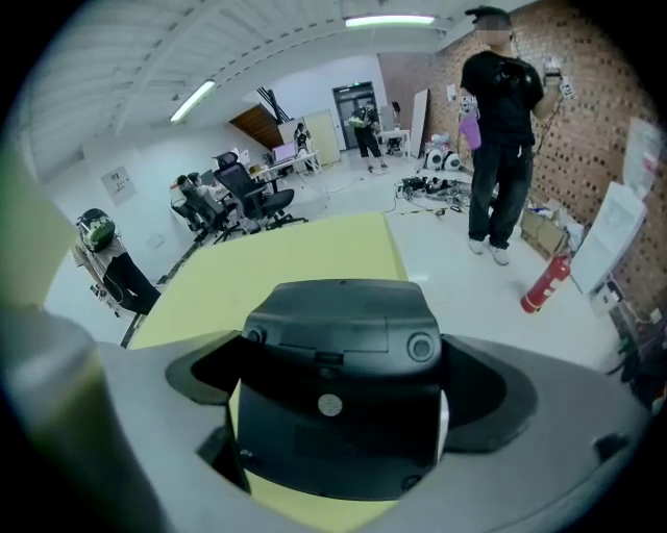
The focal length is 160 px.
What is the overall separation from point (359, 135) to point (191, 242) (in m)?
4.312

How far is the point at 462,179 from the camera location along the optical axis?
6.800 ft

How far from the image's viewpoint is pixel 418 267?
117.5cm

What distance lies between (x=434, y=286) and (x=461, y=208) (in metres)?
1.241

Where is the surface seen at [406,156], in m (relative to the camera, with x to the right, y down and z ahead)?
(2.003, -2.960, 3.602)

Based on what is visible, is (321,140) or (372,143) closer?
(372,143)

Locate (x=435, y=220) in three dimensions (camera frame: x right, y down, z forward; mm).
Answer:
(1093, -480, 1501)

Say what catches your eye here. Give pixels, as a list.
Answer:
- battery cover (334, 334)
- red fire extinguisher (547, 284)
- brick wall (584, 95)

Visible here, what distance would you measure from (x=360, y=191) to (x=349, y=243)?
2.497 meters

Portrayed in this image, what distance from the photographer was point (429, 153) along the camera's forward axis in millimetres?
2371

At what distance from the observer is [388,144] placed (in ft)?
13.797

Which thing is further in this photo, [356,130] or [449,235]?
[356,130]

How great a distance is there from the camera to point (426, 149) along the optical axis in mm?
2935

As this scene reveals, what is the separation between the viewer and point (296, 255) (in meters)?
0.287

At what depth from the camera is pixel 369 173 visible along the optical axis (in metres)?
3.072

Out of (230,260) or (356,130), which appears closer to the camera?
(230,260)

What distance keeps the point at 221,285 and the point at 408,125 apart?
20.639 feet

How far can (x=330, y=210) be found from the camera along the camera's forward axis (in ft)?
7.089
